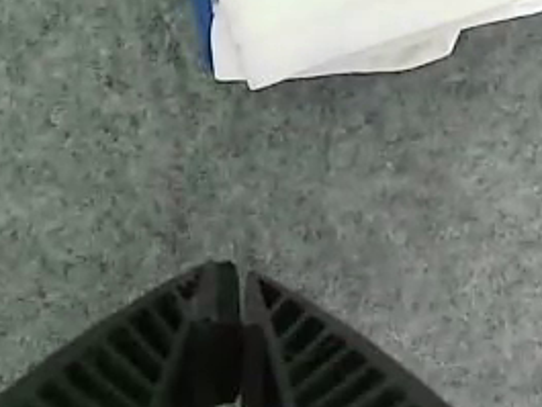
Tell me if the point at [336, 405] is farther away than the point at [234, 86]. Return a boolean.
=> false
Out of the point at [430, 373] and the point at [168, 391], which one is the farther away? Use a full sentence.
=> Of the point at [430, 373] and the point at [168, 391], the more remote from the camera is the point at [430, 373].
Estimate the distance from the camera to the point at [424, 228]. Use a full sentence.
=> Along the camera's viewing axis, the point at [424, 228] is 0.276 metres out.
How far is it from the point at [252, 95] over to the point at [424, 228]? Use a full sentence.
=> The Euclidean distance from the point at [252, 95] to the point at [424, 228] measures 0.065 metres.
What's the depth of the point at [252, 95] in this frame? Use a full sentence.
=> The point at [252, 95] is at a depth of 0.265 metres.
How far from the point at [430, 373] is the point at [338, 252]? Reply in plain English.
=> Straight-line distance, the point at [338, 252] to the point at [430, 373]: 0.046 metres.
the depth at the point at [338, 252]? Use a full sentence.
=> The camera is separated from the point at [338, 252] by 0.272 metres.
